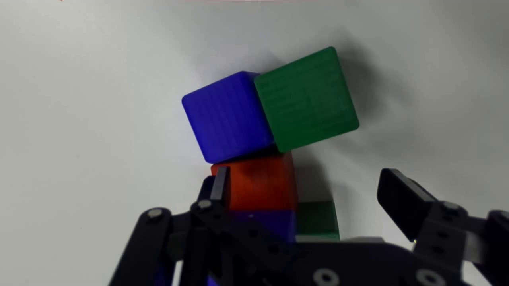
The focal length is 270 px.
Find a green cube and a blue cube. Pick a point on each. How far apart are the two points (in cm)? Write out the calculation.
Green cube: at (307, 99), depth ≈ 16.0 cm
Blue cube: at (229, 117), depth ≈ 17.4 cm
Gap in the image plane ≈ 4.8 cm
Depth gap = 17.4 − 16.0 = 1.4 cm
Straight-line distance = √(gap in the image plane² + depth gap²) = √(4.8² + 1.4²) = 5.0 cm
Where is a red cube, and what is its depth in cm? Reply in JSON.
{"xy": [260, 184], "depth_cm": 17.8}
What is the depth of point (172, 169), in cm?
25.0
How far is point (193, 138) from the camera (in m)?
0.238
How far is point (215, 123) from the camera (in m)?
0.177
